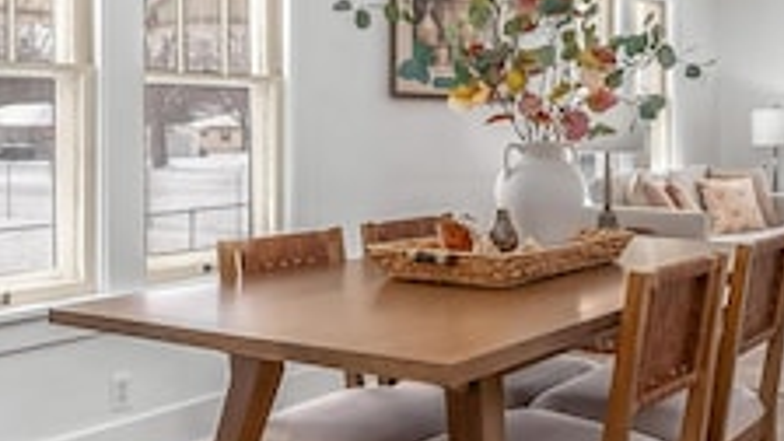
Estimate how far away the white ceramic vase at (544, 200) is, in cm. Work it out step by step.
Edge pixels: (544, 141), (544, 246)
True span ≈ 25.5 cm
Span in the image = 246 - 141 = 105 px
Focal length ≈ 1030 px
Depth = focal length * true span / span in the image = 1030 * 25.5 / 105 = 250.1 cm
